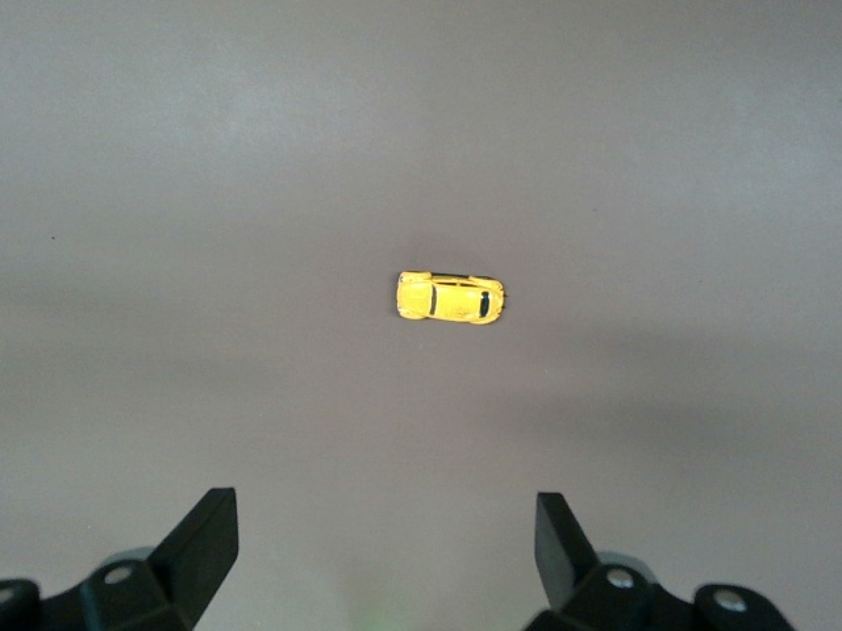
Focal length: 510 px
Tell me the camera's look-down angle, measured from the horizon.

Around 76°

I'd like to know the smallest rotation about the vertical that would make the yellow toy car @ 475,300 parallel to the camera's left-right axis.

Around 3°

